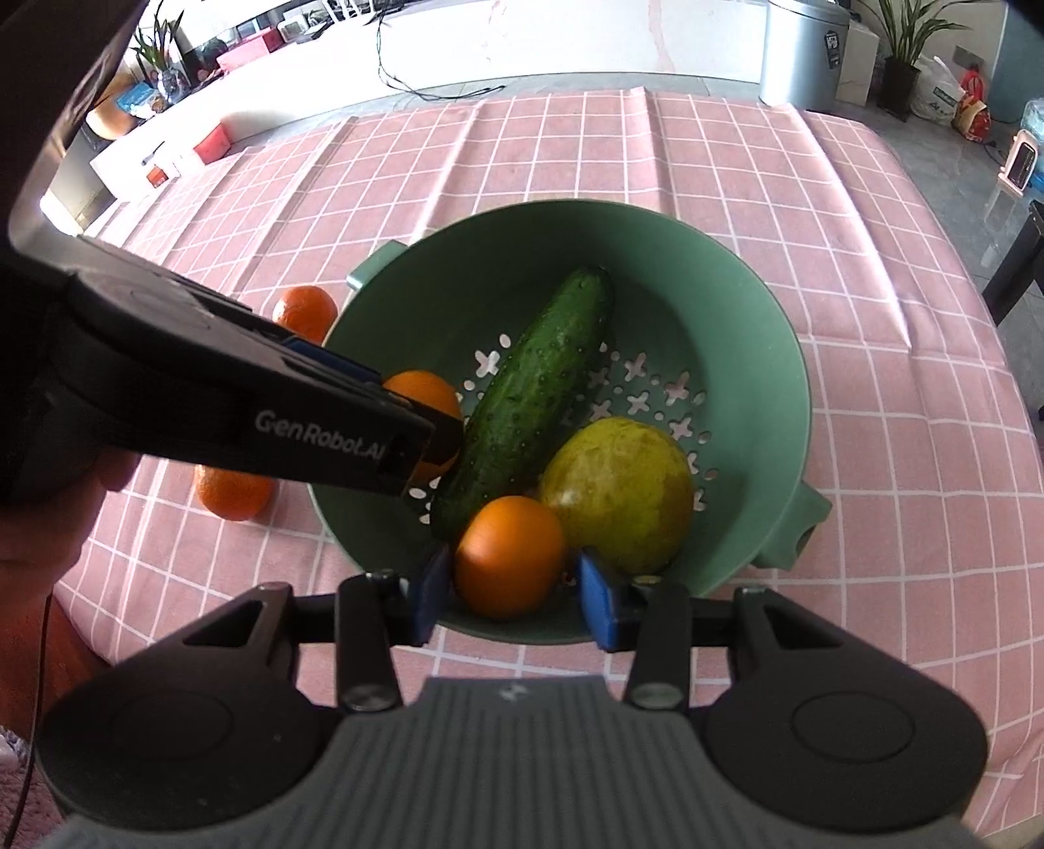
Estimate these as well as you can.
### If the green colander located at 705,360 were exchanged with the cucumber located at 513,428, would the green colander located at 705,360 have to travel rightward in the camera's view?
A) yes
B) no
B) no

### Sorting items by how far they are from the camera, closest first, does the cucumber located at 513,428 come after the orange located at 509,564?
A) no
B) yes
B) yes

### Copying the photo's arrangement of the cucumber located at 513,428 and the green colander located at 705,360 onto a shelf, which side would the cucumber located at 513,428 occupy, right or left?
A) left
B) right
A) left

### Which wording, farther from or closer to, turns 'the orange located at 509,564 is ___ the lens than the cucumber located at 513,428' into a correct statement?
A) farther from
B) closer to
B) closer to

